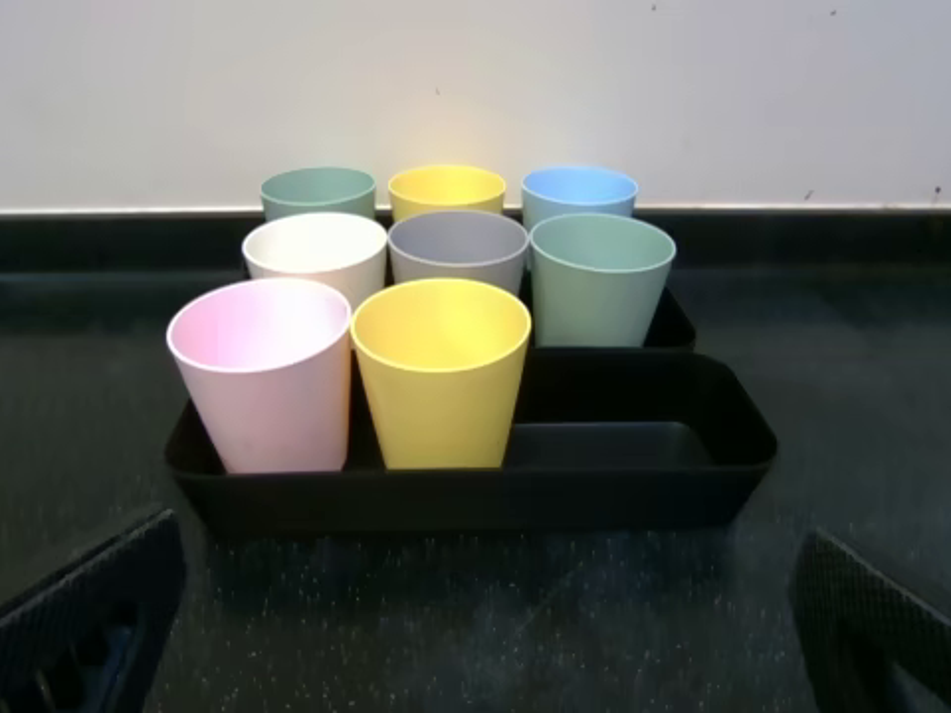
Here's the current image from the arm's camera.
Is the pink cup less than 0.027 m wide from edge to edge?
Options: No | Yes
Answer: No
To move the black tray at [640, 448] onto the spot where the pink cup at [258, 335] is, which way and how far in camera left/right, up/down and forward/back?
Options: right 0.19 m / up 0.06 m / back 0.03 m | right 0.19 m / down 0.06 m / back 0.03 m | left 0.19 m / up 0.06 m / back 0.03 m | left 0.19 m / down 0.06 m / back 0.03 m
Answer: left 0.19 m / up 0.06 m / back 0.03 m
